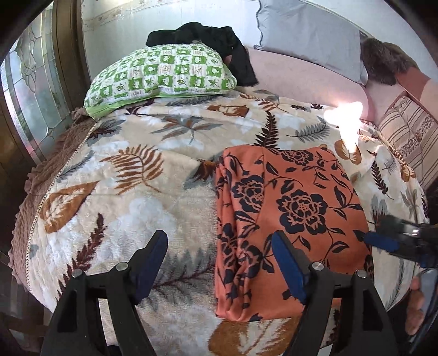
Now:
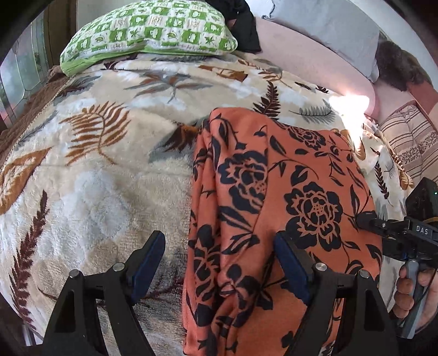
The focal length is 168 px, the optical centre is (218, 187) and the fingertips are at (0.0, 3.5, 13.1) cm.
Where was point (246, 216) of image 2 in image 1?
[250, 214]
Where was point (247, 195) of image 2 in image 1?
[250, 203]
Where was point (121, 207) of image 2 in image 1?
[169, 220]
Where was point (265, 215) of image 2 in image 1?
[263, 213]
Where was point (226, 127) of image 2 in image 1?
[235, 161]
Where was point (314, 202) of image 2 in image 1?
[300, 202]
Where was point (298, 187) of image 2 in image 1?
[286, 194]
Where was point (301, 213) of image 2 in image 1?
[289, 210]
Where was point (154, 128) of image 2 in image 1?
[183, 165]
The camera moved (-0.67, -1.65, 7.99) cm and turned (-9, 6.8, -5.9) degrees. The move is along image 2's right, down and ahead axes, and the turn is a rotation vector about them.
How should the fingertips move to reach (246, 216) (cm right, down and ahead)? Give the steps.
Same point in image 1: (250, 214)
Lens distortion: small
With the camera's turn undone = (250, 214) rotated by (9, -6.8, 5.9) degrees = (228, 189)
Disparity in y = 189 - 216 = -27 px
Pixels from centre = 189 - 187 = 2 px
Depth = (focal length * move down - pixels from centre * move ahead) / disparity = (168 * (-1.65) - 2 * 7.99) / (-27) = (-277.2 - 15.98) / (-27) = -293.18 / (-27) = 10.9 cm
Right of the camera = (x - centre x) * depth / focal length = (246 - 218) * 10.9 / 168 = 1.8 cm
Down from the camera = (y - centre y) * depth / focal length = (216 - 187) * 10.9 / 168 = 1.9 cm
From the fingertips = (right, down, depth) - fingertips = (1.8, 1.9, 10.9) - (0.0, 3.5, 13.1) = (1.8, -1.6, -2.2) cm
Would closing now pinch that exact spot? no
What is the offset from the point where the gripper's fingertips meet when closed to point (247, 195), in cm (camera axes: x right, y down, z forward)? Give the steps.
Same point in image 1: (250, 203)
Lens distortion: too large to triangulate
Depth: about 12.5 cm
Right of the camera = (x - centre x) * depth / focal length = (247 - 218) * 12.5 / 168 = 2.2 cm
Down from the camera = (y - centre y) * depth / focal length = (195 - 187) * 12.5 / 168 = 0.6 cm
From the fingertips = (right, down, depth) - fingertips = (2.2, 0.6, 12.5) - (0.0, 3.5, 13.1) = (2.2, -2.9, -0.6) cm
Would closing now pinch that exact spot? no
